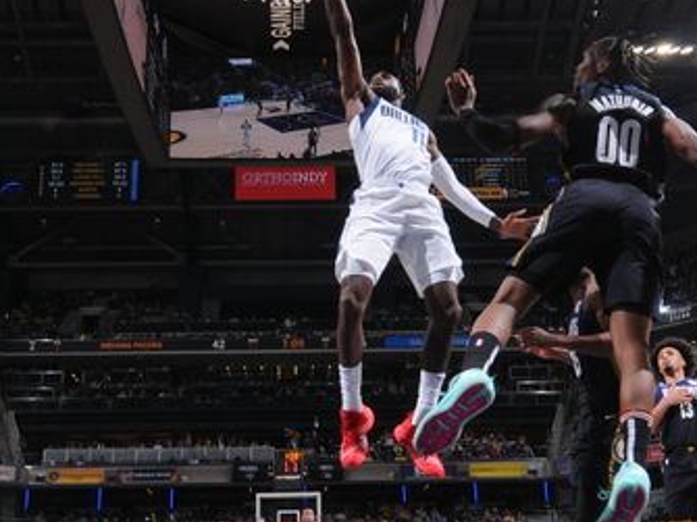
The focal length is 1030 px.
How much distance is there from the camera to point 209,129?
75.3 feet

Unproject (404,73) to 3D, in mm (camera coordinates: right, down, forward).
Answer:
(1220, -4095, 22722)

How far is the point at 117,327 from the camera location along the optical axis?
3645 centimetres

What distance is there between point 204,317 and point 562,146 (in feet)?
111

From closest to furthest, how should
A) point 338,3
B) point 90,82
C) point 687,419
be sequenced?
point 338,3 → point 687,419 → point 90,82

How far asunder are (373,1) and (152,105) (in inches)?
225

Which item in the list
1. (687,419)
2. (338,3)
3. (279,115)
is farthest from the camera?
(279,115)

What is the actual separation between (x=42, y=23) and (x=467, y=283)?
1991 cm

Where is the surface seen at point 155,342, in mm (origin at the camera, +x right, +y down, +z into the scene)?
(-6743, 2831, 35647)

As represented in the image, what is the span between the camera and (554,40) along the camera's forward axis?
85.3 ft

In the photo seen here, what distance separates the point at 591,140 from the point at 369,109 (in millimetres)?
1562

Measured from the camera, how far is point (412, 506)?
35.7 meters

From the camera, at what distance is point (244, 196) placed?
27.0m

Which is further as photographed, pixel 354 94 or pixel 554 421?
pixel 554 421

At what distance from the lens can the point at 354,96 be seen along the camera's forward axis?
5512 millimetres

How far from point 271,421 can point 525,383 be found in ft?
29.9

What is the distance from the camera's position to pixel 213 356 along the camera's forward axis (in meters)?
35.9

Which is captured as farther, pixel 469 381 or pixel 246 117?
pixel 246 117

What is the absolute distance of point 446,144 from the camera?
1211 inches

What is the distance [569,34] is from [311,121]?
23.2 feet

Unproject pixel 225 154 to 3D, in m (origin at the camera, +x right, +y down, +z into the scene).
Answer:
(-2.74, -2.36, 22.91)

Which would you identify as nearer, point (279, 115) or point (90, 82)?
point (279, 115)

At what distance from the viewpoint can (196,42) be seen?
2583 centimetres
